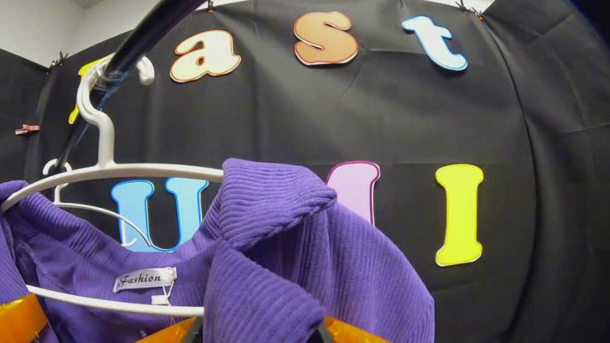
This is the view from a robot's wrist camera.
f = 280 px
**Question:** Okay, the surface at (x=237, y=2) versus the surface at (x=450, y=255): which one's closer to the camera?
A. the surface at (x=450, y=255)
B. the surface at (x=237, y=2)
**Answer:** A

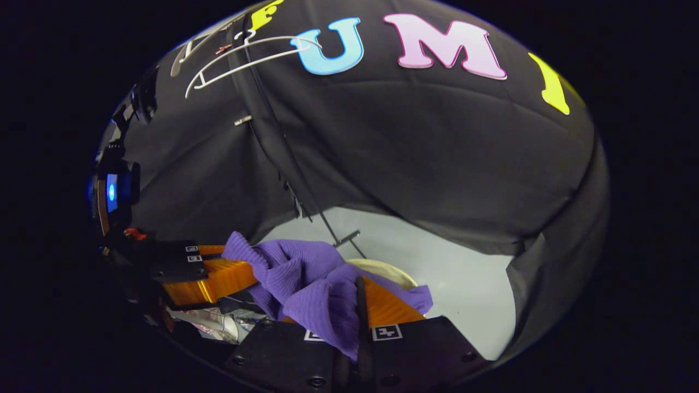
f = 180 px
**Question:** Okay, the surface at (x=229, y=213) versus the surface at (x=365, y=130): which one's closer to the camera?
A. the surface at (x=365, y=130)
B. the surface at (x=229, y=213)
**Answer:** A

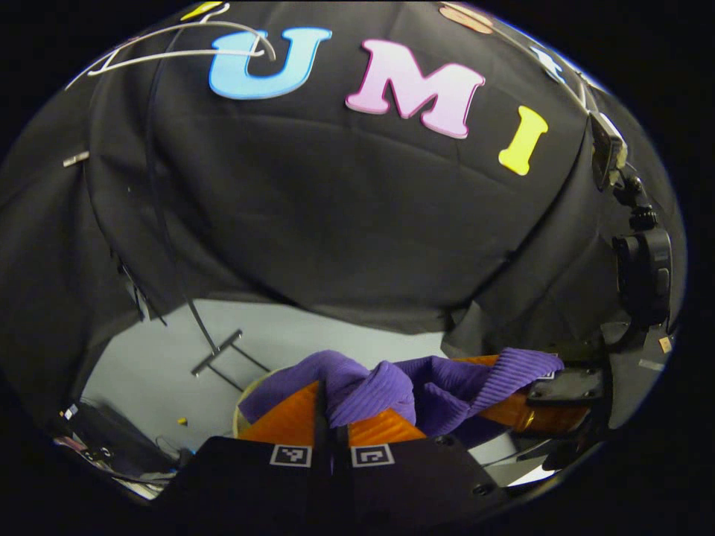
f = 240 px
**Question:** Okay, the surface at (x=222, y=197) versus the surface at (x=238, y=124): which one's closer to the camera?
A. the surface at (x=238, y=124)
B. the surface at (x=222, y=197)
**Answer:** A

